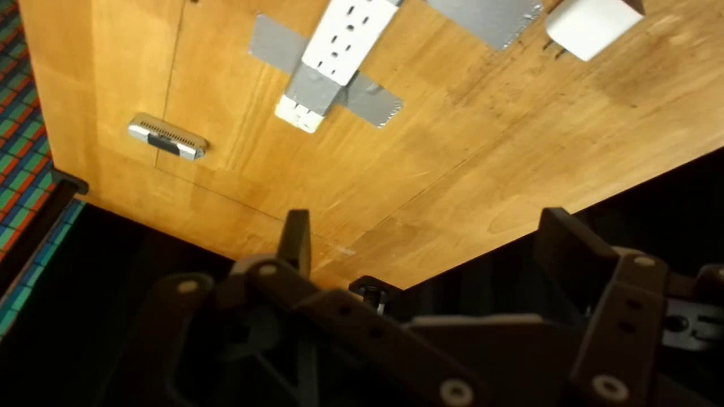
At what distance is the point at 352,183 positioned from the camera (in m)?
0.53

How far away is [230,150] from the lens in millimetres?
523

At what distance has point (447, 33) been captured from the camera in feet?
1.09

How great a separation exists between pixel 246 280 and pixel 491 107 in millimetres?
329

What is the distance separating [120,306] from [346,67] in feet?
2.01

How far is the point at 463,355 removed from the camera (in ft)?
0.24

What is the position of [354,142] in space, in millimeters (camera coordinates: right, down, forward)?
(-10, -70, 462)

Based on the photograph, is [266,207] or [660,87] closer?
[660,87]

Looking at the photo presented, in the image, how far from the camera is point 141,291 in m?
0.73

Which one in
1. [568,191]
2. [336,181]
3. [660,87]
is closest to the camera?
[660,87]

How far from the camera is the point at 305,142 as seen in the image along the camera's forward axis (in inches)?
18.92

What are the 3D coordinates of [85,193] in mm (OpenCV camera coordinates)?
(-463, -20, 690)

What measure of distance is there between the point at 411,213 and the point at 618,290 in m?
0.46

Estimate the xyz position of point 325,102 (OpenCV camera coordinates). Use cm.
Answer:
(-3.5, -9.5, 38.3)

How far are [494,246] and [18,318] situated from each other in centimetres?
72.2

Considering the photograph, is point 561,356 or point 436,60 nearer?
point 561,356

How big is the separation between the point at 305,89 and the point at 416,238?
308mm

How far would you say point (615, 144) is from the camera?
1.273 feet

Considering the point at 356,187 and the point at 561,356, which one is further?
the point at 356,187

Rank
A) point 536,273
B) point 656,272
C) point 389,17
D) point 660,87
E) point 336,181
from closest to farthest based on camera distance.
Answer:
point 656,272
point 389,17
point 660,87
point 336,181
point 536,273

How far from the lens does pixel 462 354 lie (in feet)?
0.24

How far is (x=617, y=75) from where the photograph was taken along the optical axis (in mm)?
331

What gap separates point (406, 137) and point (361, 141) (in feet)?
0.17
